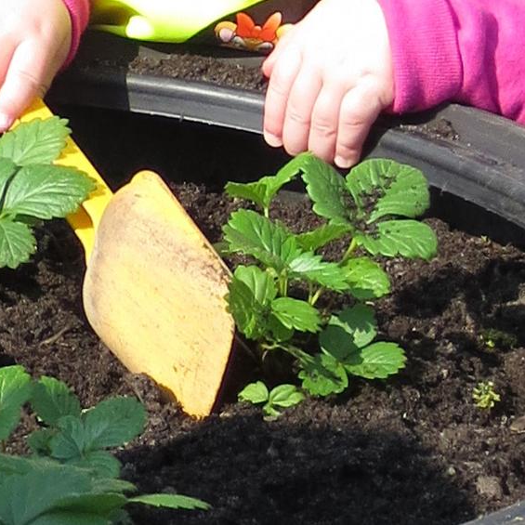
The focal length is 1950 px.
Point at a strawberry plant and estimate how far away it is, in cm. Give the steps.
Location: (308, 275)
Endpoints: (260, 399), (361, 163)
Span in the image = √((361 − 260)² + (399 − 163)²) = 257 px
Physical span ≈ 11.8 cm
Distance from the camera = focal length × physical span / span in the image = 1950 × 11.8 / 257 = 89.5 cm
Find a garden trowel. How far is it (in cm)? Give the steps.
Location: (153, 283)
Endpoints: (39, 101), (210, 409)
Span in the image = √((210 − 39)² + (409 − 101)²) = 352 px
Physical span ≈ 16.7 cm
Distance from the camera = focal length × physical span / span in the image = 1950 × 16.7 / 352 = 92.5 cm
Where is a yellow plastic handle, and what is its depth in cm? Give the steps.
Location: (82, 164)
Endpoints: (40, 98), (93, 245)
Span in the image = √((93 − 40)² + (245 − 98)²) = 156 px
Physical span ≈ 7.8 cm
Distance from the camera = focal length × physical span / span in the image = 1950 × 7.8 / 156 = 97.5 cm
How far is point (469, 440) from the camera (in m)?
0.87
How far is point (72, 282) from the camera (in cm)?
101.5
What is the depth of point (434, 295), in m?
0.97
